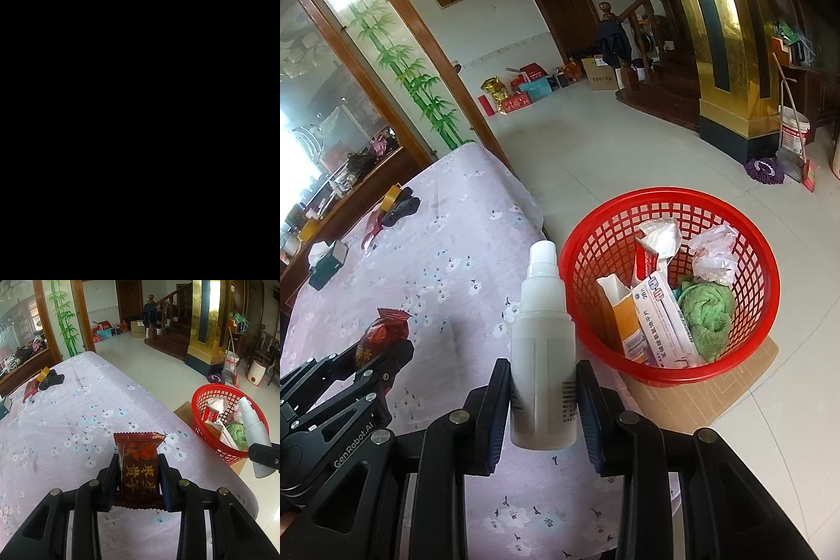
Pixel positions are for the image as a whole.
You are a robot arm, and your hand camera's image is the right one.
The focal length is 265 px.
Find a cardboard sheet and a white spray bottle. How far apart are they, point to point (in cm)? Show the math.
Cardboard sheet: pixel (695, 400), depth ≈ 28.8 cm
White spray bottle: pixel (542, 340), depth ≈ 10.6 cm
Gap in the image plane ≈ 23.7 cm
Depth gap = 28.8 − 10.6 = 18.2 cm
Total distance = √(gap in the image plane² + depth gap²) = √(23.7² + 18.2²) = 29.9 cm
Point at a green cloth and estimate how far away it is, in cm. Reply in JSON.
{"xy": [707, 314], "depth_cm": 23.1}
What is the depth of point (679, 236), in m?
0.258
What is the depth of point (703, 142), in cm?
142.3
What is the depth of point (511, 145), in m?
2.384
